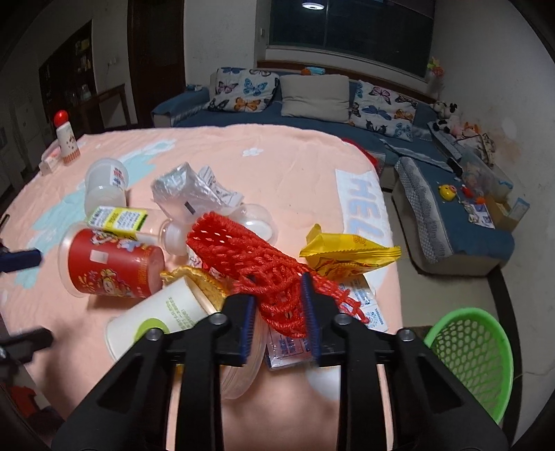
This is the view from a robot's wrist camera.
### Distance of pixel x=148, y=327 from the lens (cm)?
11.2 cm

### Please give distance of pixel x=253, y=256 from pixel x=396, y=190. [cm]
154.4 cm

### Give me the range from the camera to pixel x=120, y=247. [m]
0.170 m

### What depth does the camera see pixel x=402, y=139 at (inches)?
59.9 in

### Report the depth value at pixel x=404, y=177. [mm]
1194 mm

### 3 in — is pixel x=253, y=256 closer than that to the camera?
no

